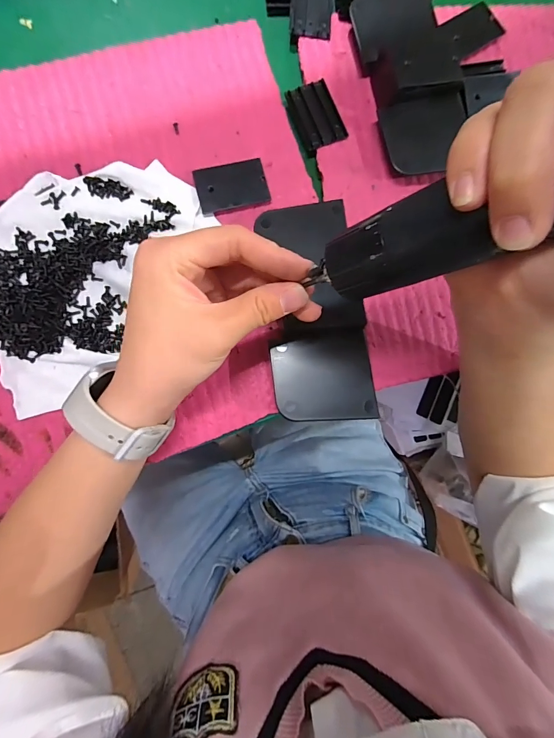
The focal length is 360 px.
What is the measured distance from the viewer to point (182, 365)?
188mm

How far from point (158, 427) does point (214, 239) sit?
0.112 m

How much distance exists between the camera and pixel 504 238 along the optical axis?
11.2 centimetres

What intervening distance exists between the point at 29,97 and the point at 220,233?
24.6 cm

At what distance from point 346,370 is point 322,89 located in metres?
0.237

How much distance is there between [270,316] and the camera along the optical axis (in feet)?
0.646

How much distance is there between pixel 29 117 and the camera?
274 millimetres

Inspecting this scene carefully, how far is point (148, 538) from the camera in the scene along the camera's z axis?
0.502m

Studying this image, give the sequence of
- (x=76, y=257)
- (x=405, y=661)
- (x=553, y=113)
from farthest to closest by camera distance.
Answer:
(x=76, y=257), (x=405, y=661), (x=553, y=113)

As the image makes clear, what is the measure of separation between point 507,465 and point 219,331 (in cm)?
23.2

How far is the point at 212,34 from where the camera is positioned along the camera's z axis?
0.291 metres

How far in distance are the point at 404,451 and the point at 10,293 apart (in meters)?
0.922

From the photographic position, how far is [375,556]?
0.297 m

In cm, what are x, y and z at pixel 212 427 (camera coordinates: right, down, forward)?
(-4.9, 4.3, 27.6)

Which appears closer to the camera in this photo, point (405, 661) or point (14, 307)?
point (405, 661)

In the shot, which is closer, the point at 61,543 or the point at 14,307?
the point at 61,543

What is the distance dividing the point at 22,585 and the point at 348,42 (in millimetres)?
471

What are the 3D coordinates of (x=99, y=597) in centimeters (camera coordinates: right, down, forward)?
(-34.2, 43.8, 71.2)

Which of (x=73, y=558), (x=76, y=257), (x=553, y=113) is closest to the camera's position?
(x=553, y=113)

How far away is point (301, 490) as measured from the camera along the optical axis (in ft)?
1.461

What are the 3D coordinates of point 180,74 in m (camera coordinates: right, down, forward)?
(-0.079, -0.242, 0.285)

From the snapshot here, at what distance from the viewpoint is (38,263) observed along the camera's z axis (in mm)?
263

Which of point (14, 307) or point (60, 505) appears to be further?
point (14, 307)
